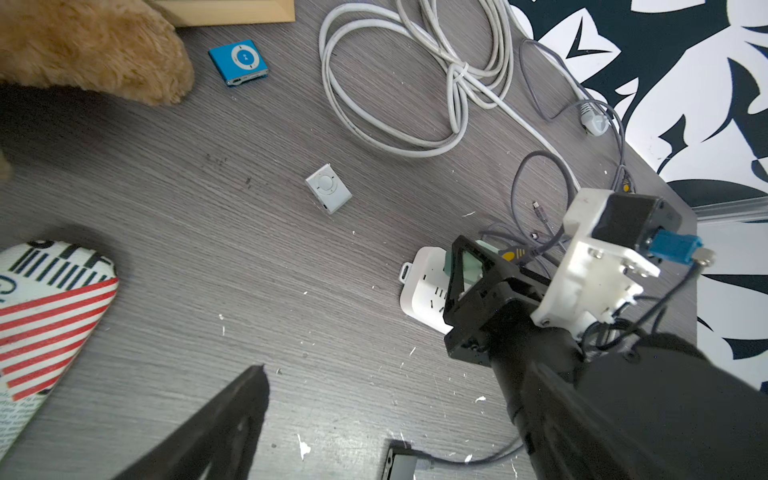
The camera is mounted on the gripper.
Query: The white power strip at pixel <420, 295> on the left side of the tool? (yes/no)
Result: no
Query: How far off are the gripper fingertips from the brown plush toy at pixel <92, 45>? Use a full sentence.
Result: The brown plush toy at pixel <92, 45> is located 25.6 cm from the end effector's fingertips.
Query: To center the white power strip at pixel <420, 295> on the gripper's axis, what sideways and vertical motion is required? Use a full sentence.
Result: It's 2.9 cm right and 8.7 cm down in the gripper's frame.
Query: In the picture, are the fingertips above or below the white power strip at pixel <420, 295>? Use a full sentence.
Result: In the picture, the fingertips are below the white power strip at pixel <420, 295>.
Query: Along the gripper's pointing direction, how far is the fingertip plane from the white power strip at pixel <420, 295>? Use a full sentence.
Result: The forward offset of the white power strip at pixel <420, 295> from the gripper's fingertips along the gripper's pointing direction is 15.1 cm.
